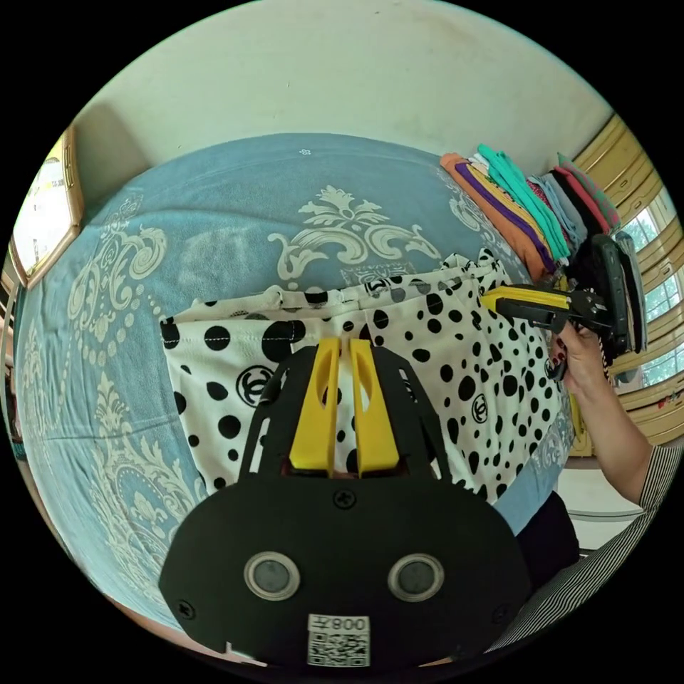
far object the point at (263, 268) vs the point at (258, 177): The point at (258, 177)
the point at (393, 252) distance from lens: 32.4 centimetres
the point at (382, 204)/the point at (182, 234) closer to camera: The point at (182, 234)
